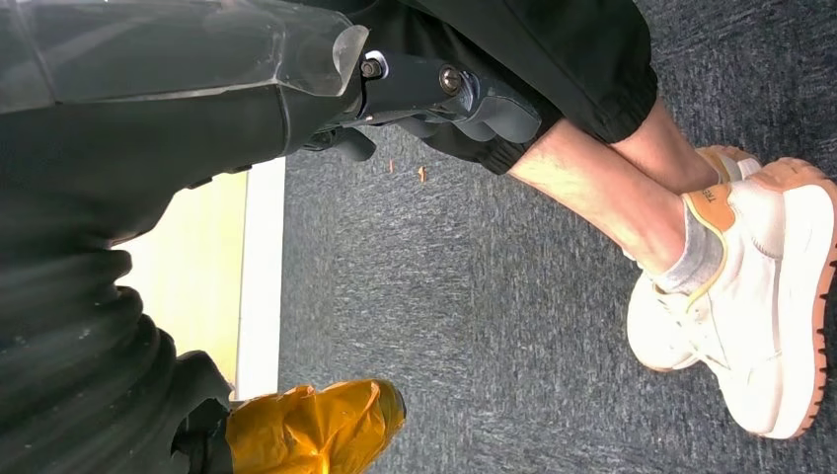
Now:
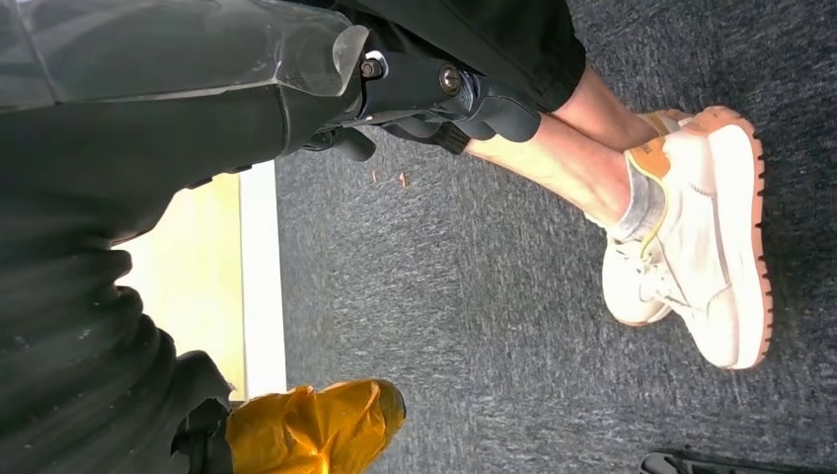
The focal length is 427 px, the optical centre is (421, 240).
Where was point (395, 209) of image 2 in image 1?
[410, 204]
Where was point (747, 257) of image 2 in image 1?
[805, 329]
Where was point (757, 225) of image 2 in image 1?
[822, 296]
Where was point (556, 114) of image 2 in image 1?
[615, 146]
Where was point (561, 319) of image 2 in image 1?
[576, 347]
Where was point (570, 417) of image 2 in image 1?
[573, 448]
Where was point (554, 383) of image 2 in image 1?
[560, 411]
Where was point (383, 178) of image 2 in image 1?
[400, 169]
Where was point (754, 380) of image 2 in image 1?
[782, 447]
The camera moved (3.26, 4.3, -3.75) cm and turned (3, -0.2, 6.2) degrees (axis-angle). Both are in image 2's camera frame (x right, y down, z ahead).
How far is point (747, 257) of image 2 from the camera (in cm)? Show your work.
In image 1: (805, 329)
Lens distortion: small
With the camera's turn undone = (805, 329) rotated by (-3, 0.2, -6.2) degrees = (820, 310)
Shift in x = 820 - 747 = 73 px
Pixels from centre = 820 - 421 = 399 px
Depth = (focal length * move right - pixels from centre * move ahead) / shift = (427 * 3.26 - 399 * (-3.75)) / 73 = (1392.02 - (-1496.25)) / 73 = 2888.27 / 73 = 39.6 cm
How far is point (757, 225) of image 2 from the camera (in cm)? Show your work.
In image 1: (822, 296)
Lens distortion: small
With the camera's turn undone = (822, 296) rotated by (-3, 0.2, -6.2) degrees = (832, 275)
Shift in x = 832 - 757 = 75 px
Pixels from centre = 832 - 421 = 411 px
Depth = (focal length * move right - pixels from centre * move ahead) / shift = (427 * 3.26 - 411 * (-3.75)) / 75 = (1392.02 - (-1541.25)) / 75 = 2933.27 / 75 = 39.1 cm
